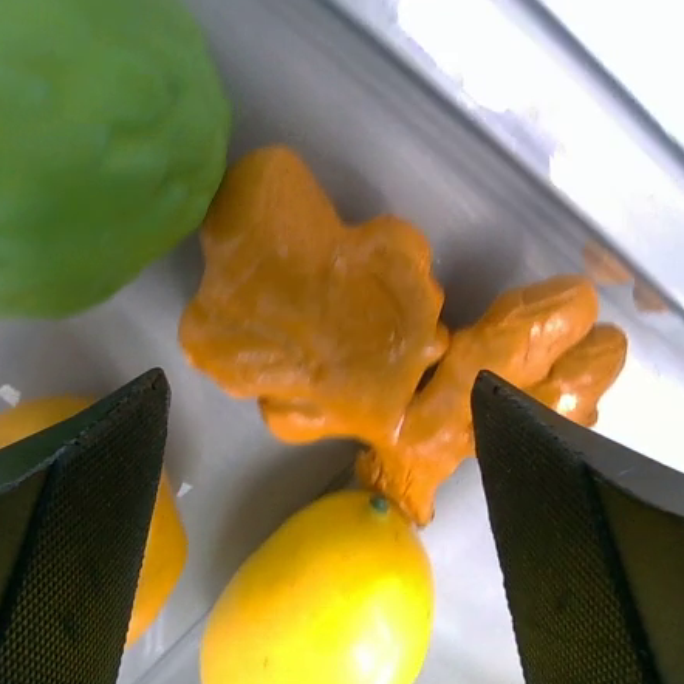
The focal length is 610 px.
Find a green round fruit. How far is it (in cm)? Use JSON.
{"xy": [20, 130], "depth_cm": 9.5}
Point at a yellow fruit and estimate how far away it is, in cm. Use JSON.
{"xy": [321, 612], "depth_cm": 18.1}
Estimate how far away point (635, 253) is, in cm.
18.4
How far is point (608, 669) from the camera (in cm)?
7.7
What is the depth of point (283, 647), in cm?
18.4
